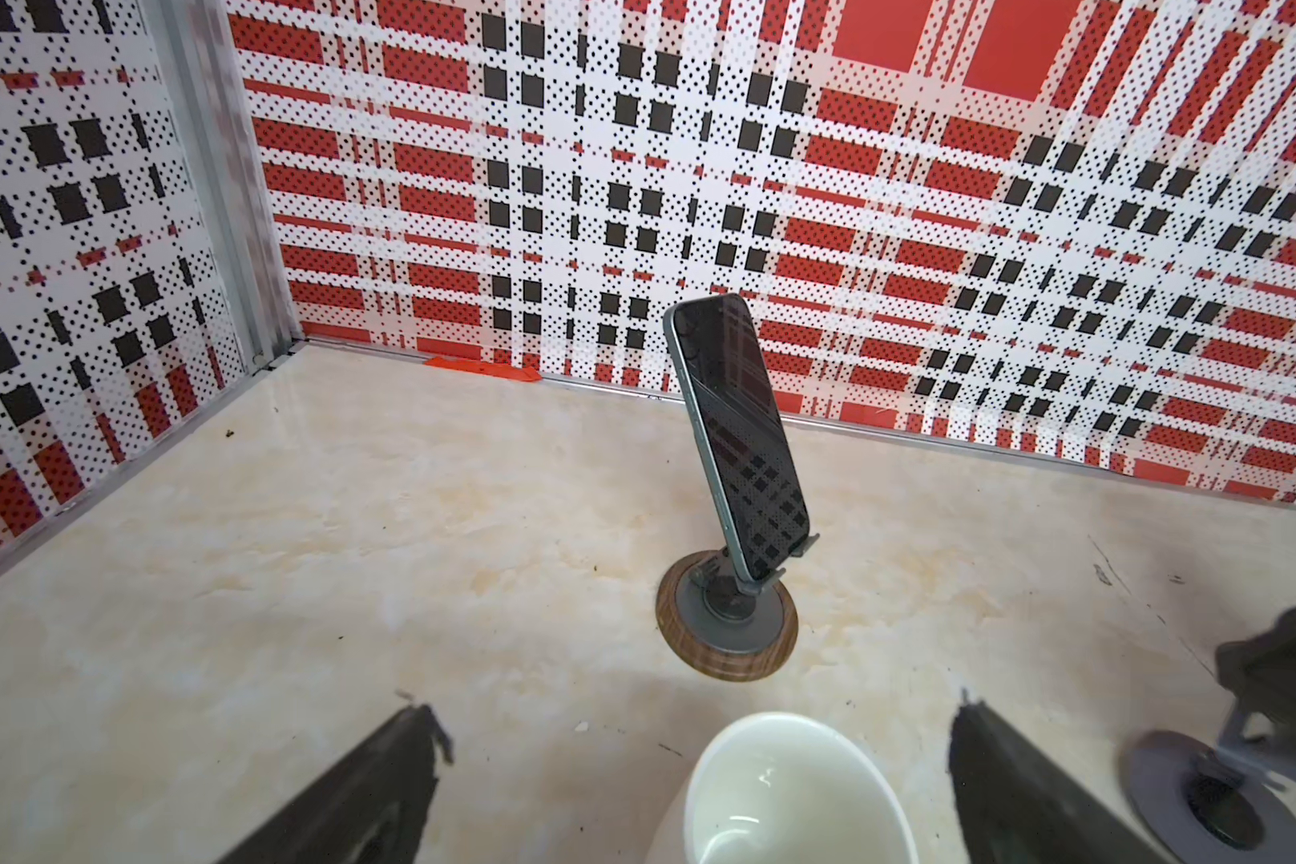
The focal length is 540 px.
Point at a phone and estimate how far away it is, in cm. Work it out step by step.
Position in the image: (710, 329)
Opposite edges: (700, 299), (778, 566)
Apparent size = √((778 − 700)² + (566 − 299)²) = 278 px
True size ≈ 14.6 cm
Depth = focal length × true size / apparent size = 540 × 14.6 / 278 = 28.4 cm
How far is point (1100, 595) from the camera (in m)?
0.436
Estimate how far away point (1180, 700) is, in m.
0.366
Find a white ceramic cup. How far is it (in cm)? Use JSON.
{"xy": [785, 833], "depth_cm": 23.3}
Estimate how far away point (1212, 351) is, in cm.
57.9
